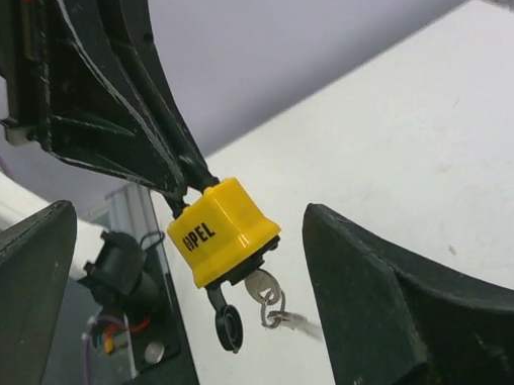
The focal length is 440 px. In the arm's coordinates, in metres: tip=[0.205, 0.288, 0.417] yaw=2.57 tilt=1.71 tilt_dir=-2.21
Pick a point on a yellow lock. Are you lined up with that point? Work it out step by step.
Yellow lock: pixel (223, 229)
Where the gripper would land if it went straight down: below the image
Gap right in the image ≈ -0.004 m
Gap up in the image ≈ 0.023 m
Image right, in the arm's axes = (cos(yaw), sin(yaw)) = (cos(2.57), sin(2.57)) = (-0.841, 0.541)
Image up, in the arm's axes = (-sin(yaw), cos(yaw)) = (-0.541, -0.841)
Move = gap right * image right + gap up * image up = -0.004 * (-0.841, 0.541) + 0.023 * (-0.541, -0.841) = (-0.009, -0.022) m
Goal = tip + move = (0.205, 0.288) + (-0.009, -0.022) = (0.196, 0.266) m
Length of the move = sqrt((-0.009)^2 + (-0.022)^2) = 0.024 m
Lined up (within 0.02 m)? 0.024 >= 0.02, so no
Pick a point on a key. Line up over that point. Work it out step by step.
Key: pixel (261, 284)
Where the gripper would land if it went straight down: below the image
Gap right in the image ≈ -0.001 m
Gap up in the image ≈ 0.015 m
Image right, in the arm's axes = (cos(yaw), sin(yaw)) = (cos(2.57), sin(2.57)) = (-0.841, 0.541)
Image up, in the arm's axes = (-sin(yaw), cos(yaw)) = (-0.541, -0.841)
Move = gap right * image right + gap up * image up = -0.001 * (-0.841, 0.541) + 0.015 * (-0.541, -0.841) = (-0.007, -0.013) m
Goal = tip + move = (0.205, 0.288) + (-0.007, -0.013) = (0.198, 0.275) m
Length of the move = sqrt((-0.007)^2 + (-0.013)^2) = 0.015 m
Lined up before the move (within 0.02 m)? 0.015 < 0.02, so yes
